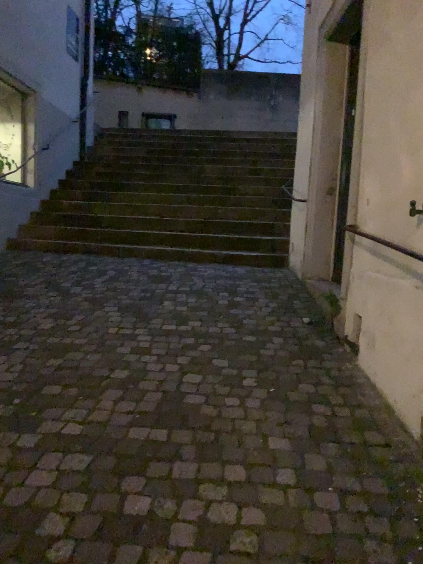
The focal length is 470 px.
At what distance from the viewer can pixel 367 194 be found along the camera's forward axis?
2.68 metres

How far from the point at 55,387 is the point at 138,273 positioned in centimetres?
231

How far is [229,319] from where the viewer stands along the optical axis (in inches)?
134

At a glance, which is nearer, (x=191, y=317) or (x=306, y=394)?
(x=306, y=394)

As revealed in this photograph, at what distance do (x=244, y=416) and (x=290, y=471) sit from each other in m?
0.41

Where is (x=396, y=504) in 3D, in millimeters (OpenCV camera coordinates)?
(644, 792, 1618)

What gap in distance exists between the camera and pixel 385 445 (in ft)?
6.46

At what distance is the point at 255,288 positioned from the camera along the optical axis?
13.6 feet

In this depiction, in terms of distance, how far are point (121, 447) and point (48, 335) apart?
1.36m

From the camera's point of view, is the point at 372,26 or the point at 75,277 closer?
the point at 372,26

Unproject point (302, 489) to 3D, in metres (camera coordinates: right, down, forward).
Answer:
(0.32, 0.76, 1.66)

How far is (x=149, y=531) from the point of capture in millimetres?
1457

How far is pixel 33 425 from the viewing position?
200cm

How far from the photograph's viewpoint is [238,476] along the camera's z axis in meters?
1.73

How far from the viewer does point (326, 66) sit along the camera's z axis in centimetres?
393

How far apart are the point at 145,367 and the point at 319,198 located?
2.35 metres

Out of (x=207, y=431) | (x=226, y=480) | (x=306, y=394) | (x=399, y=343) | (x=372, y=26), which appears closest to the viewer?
(x=226, y=480)

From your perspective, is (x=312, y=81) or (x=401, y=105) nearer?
(x=401, y=105)

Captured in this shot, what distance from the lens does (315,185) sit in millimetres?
4148

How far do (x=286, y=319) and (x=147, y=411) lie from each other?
5.19ft

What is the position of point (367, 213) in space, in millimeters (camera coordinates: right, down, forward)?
(904, -357, 2684)

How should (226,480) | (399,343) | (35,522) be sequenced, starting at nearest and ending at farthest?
(35,522) < (226,480) < (399,343)

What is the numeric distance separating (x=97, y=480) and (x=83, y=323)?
165cm
